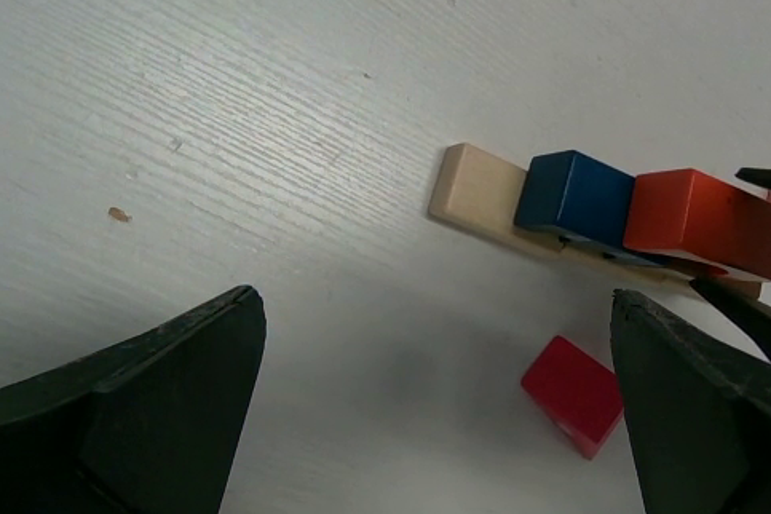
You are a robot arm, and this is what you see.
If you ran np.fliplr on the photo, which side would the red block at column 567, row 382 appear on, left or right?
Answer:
left
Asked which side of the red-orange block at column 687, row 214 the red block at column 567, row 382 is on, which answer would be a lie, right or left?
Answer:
right
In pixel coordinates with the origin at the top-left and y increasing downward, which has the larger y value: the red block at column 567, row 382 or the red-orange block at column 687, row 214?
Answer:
the red block
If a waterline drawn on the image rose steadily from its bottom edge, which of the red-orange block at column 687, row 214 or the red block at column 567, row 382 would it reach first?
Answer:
the red block
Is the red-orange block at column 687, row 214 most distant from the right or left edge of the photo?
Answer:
left
